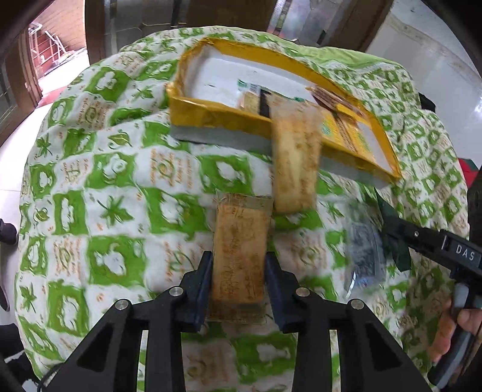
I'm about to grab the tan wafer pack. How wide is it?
I'd say 0.031 m.
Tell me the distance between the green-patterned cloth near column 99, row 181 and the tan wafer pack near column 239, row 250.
Roughly 0.115 m.
